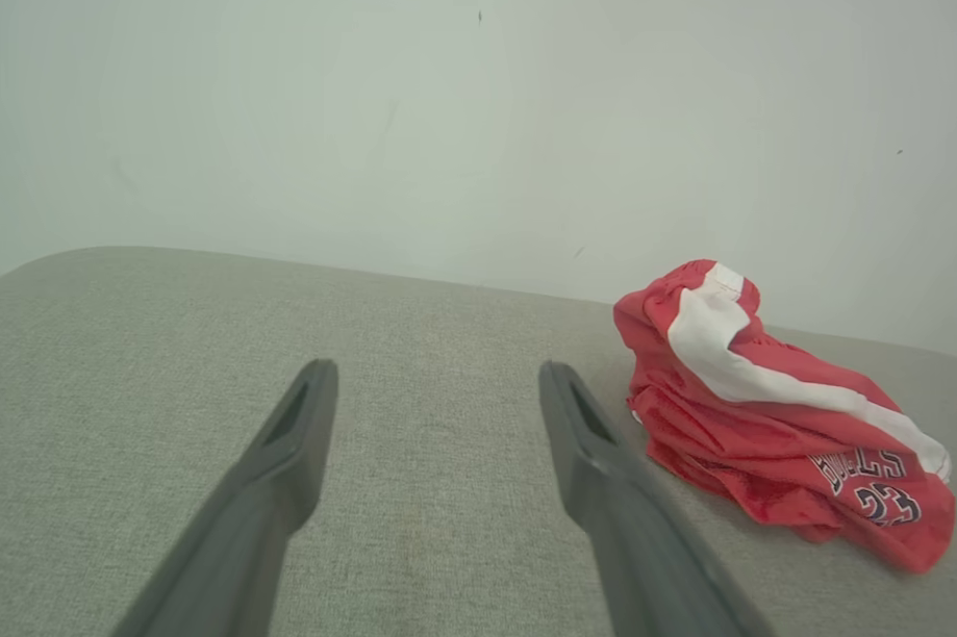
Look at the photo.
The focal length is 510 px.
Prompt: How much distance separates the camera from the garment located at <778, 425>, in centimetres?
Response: Looks like 24.7 centimetres.

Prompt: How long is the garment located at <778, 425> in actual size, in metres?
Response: Roughly 0.205 metres.

